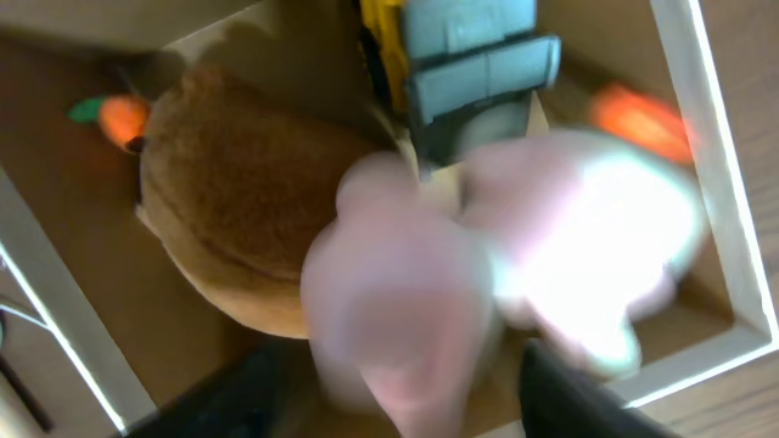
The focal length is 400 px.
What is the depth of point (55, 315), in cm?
10.4
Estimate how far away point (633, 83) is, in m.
0.129
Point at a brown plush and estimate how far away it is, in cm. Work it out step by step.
Location: (245, 162)
Edge pixels: (203, 294), (274, 103)
Span in the image = √((274 − 203)² + (294 − 103)²) = 204 px
Actual span ≈ 6.7 cm
Depth = focal length × actual span ÷ span in the image = 400 × 6.7 ÷ 204 = 13.1 cm
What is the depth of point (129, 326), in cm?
12.2
